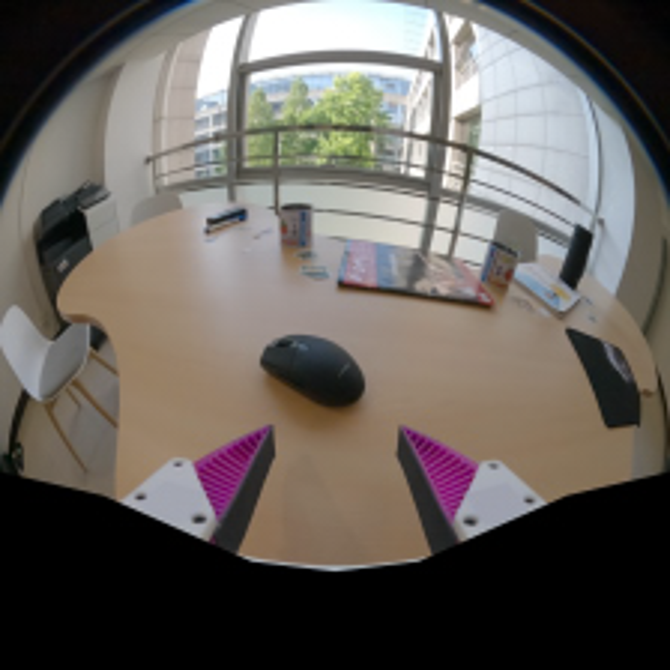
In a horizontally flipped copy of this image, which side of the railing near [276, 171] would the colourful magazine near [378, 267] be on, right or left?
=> left
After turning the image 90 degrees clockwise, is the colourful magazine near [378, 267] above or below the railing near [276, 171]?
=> below
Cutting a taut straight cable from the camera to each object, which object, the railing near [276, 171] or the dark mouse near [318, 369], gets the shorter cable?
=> the dark mouse
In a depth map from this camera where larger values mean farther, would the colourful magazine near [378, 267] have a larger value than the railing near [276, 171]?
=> no
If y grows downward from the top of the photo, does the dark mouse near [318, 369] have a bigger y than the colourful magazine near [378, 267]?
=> yes
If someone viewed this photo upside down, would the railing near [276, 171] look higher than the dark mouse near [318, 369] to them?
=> no
